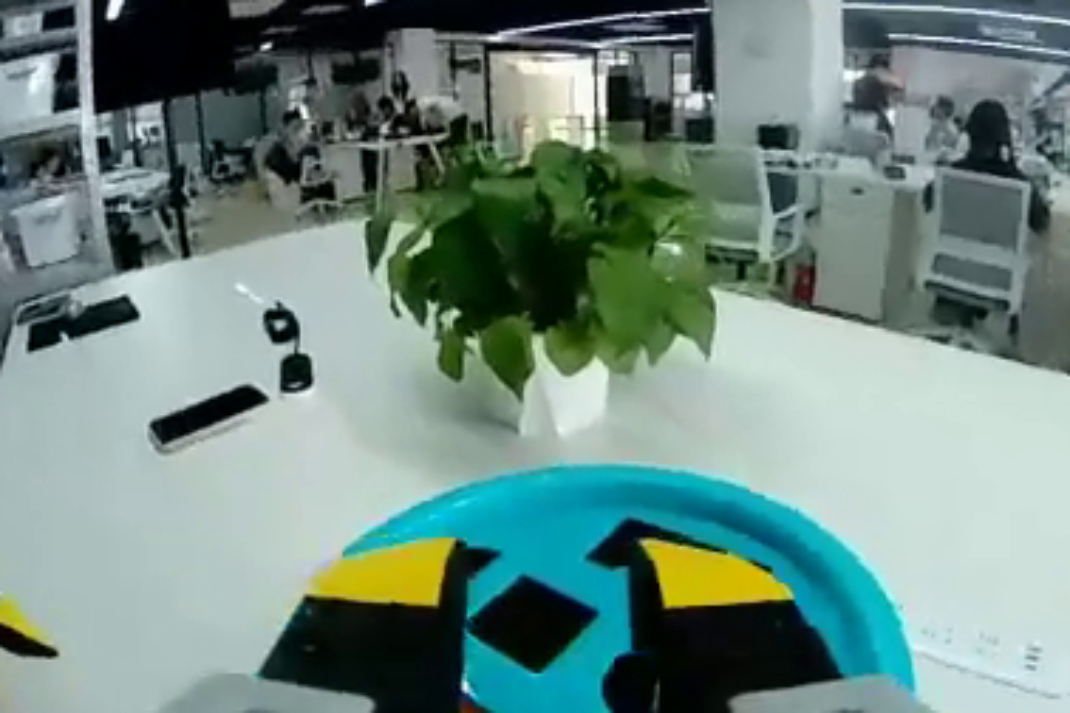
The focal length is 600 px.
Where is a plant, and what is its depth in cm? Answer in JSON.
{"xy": [570, 250], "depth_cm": 54.9}
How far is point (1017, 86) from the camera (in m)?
4.054
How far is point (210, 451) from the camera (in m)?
0.603
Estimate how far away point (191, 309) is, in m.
1.091
